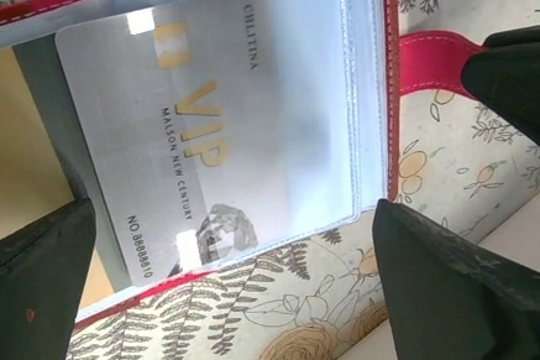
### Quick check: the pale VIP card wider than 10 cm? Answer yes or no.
No.

